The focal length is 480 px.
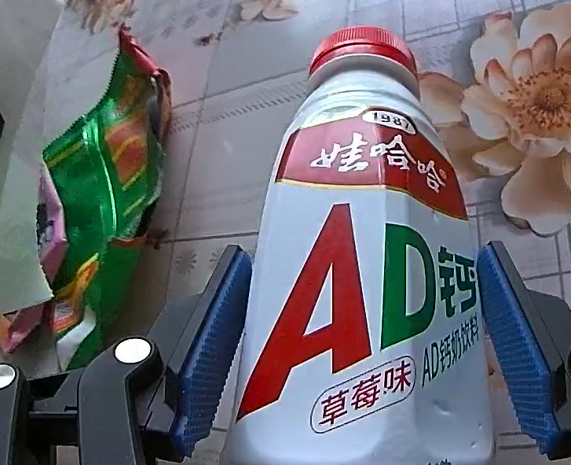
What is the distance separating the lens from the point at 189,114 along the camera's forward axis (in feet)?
1.069

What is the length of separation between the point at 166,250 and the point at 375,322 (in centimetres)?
21.9

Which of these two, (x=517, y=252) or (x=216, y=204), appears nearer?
(x=517, y=252)

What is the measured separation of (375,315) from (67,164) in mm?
327

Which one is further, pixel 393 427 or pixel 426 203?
pixel 426 203

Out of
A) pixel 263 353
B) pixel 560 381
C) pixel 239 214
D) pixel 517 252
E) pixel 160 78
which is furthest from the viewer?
pixel 160 78

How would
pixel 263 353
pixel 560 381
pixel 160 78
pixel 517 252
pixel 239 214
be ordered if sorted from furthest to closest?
pixel 160 78 > pixel 239 214 > pixel 517 252 > pixel 263 353 > pixel 560 381

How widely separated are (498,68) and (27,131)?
22.9 centimetres

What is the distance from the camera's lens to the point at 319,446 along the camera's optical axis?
81mm

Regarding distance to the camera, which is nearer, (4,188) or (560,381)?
(560,381)

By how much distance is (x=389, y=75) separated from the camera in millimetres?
131

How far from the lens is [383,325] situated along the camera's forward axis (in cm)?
9.0

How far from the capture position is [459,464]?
80 millimetres

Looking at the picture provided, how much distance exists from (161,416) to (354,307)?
0.136 ft

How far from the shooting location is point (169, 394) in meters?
0.082

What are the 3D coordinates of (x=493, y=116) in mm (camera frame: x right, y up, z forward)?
(95, 51, 203)

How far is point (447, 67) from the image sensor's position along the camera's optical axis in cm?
22.5

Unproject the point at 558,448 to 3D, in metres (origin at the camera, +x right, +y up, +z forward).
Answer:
(0.042, -0.038, 0.066)

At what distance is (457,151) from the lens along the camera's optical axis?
0.683 ft

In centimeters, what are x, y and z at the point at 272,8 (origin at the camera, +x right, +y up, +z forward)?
(-1.2, 15.7, 31.9)

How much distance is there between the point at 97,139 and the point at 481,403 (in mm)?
320

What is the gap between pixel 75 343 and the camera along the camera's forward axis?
261 mm

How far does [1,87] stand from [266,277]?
165 millimetres
